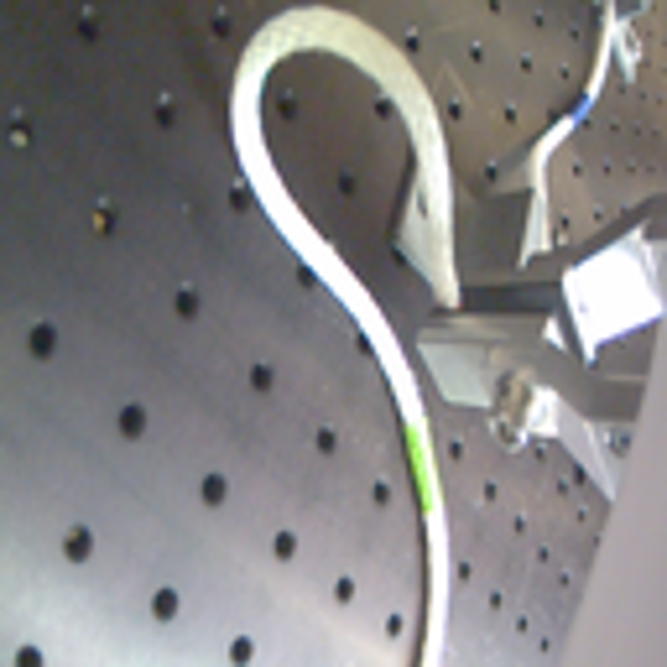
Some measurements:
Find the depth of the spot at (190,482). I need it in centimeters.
The camera sees the spot at (190,482) at a depth of 12.7cm.
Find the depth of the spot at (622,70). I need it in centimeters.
The camera sees the spot at (622,70) at a depth of 27.8cm.
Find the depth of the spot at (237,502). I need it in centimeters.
The camera sees the spot at (237,502) at a depth of 13.5cm.
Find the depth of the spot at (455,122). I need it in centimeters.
The camera sees the spot at (455,122) at a depth of 18.6cm.
